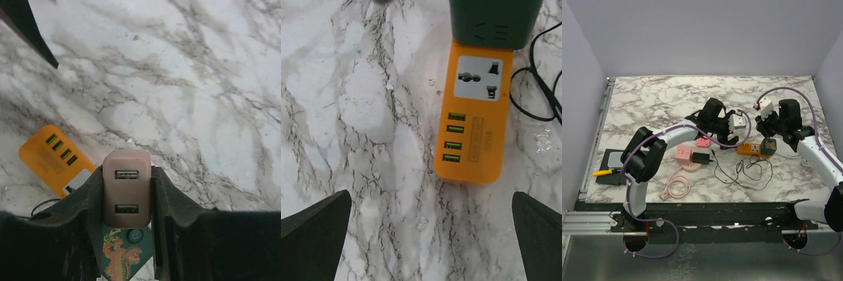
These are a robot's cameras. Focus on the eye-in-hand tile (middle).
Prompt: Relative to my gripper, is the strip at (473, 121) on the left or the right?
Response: right

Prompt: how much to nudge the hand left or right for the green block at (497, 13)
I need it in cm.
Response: right: 4.0 centimeters

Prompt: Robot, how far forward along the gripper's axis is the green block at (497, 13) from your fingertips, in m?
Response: 0.101 meters

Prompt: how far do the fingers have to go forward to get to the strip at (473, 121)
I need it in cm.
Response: 7.5 centimeters

